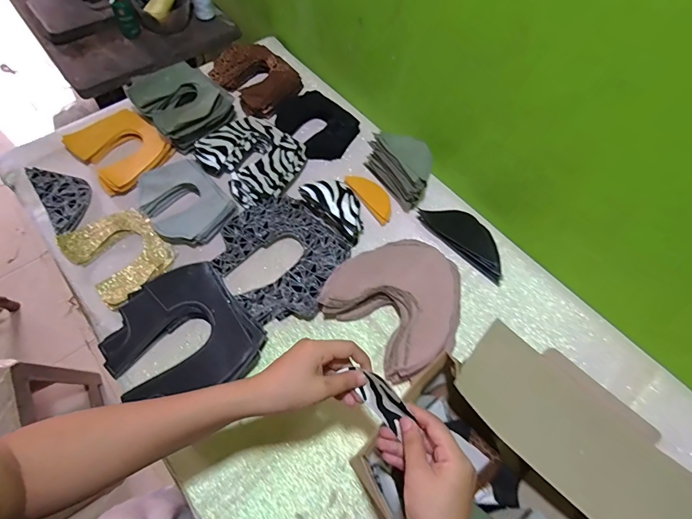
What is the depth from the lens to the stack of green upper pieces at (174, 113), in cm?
73.8
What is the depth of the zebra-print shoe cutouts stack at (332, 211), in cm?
64.9
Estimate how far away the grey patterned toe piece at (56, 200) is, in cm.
66.2
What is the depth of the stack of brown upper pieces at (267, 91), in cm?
81.4
